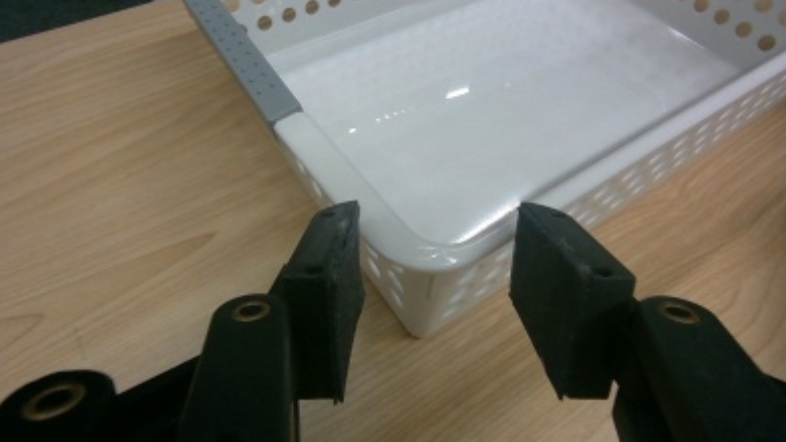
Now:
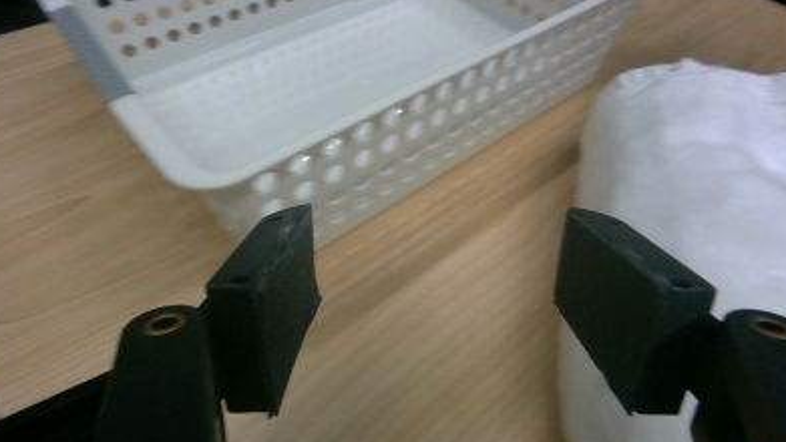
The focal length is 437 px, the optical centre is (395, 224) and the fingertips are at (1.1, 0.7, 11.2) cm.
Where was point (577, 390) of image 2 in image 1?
out of view
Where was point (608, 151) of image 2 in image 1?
out of view
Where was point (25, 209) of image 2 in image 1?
[142, 247]
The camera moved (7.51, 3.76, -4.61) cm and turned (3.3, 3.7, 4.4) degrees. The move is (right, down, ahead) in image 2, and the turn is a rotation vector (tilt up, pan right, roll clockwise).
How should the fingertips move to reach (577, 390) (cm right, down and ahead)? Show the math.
Same point in image 1: out of view, so can't triangulate
Depth by eye: about 15.7 cm
Right of the camera = (x - centre x) * depth / focal length = (577 - 395) * 15.7 / 437 = 6.5 cm
Down from the camera = (y - centre y) * depth / focal length = (390 - 224) * 15.7 / 437 = 6.0 cm
From the fingertips = (right, down, depth) - fingertips = (6.5, 6.0, 15.7) - (1.1, 0.7, 11.2) = (5.4, 5.3, 4.5) cm
Would closing now pinch that exact spot? no
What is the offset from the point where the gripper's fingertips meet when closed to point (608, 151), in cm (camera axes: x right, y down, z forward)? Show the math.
Same point in image 1: out of view, so can't triangulate
Depth by eye: about 19.9 cm
Right of the camera = (x - centre x) * depth / focal length = (608 - 395) * 19.9 / 437 = 9.7 cm
Down from the camera = (y - centre y) * depth / focal length = (151 - 224) * 19.9 / 437 = -3.3 cm
From the fingertips = (right, down, depth) - fingertips = (9.7, -3.3, 19.9) - (1.1, 0.7, 11.2) = (8.6, -4.0, 8.7) cm
Would closing now pinch that exact spot? no
